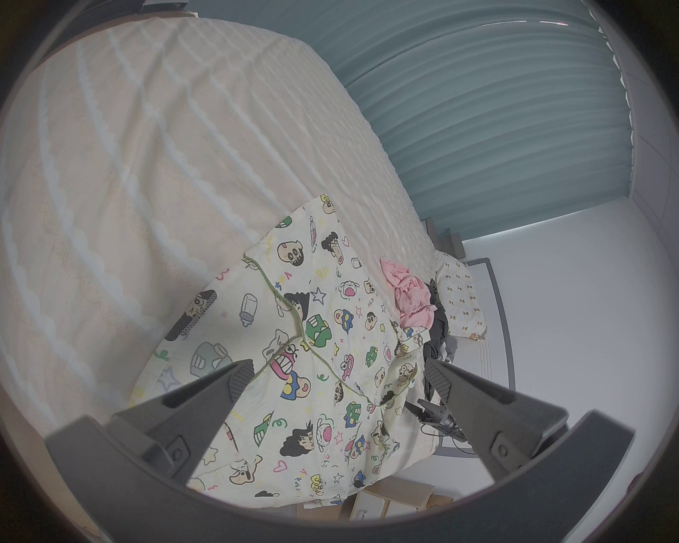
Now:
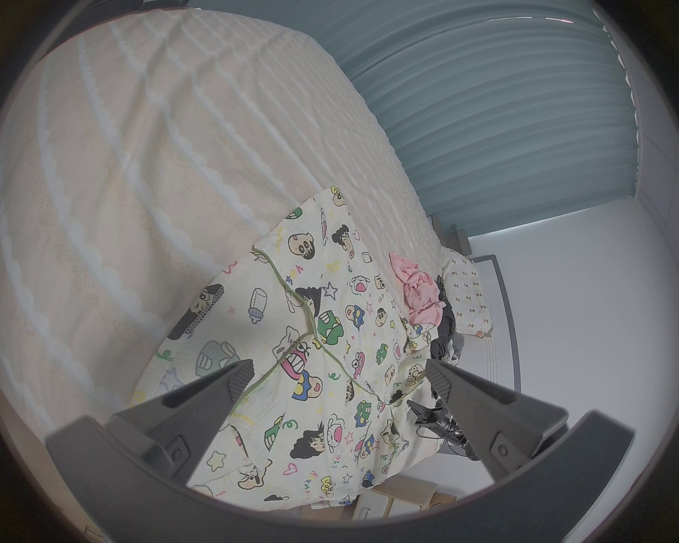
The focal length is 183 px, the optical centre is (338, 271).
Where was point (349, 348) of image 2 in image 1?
[337, 351]
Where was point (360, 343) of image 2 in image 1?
[349, 346]
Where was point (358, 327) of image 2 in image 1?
[346, 330]
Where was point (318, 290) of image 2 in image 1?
[307, 295]
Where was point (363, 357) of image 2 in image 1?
[352, 359]
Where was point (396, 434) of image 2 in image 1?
[386, 435]
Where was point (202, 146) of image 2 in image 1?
[197, 159]
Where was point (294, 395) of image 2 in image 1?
[283, 394]
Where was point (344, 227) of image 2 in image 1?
[333, 234]
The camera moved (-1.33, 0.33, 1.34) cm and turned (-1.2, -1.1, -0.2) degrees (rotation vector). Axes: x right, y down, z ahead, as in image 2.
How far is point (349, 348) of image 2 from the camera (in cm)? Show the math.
Match in image 1: (337, 351)
Lens distortion: small
Corrected for the turn = (337, 351) rotated by (1.2, 1.1, 0.2) degrees = (340, 346)
Parallax in x = 340 - 349 = -9 px, too small to triangulate
Depth by eye ≈ 28.8 cm
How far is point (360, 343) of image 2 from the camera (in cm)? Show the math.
Match in image 1: (349, 346)
Lens distortion: small
Corrected for the turn = (349, 346) rotated by (1.2, 1.1, 0.2) degrees = (352, 342)
Parallax in x = 352 - 360 = -8 px, too small to triangulate
Depth by eye ≈ 31.4 cm
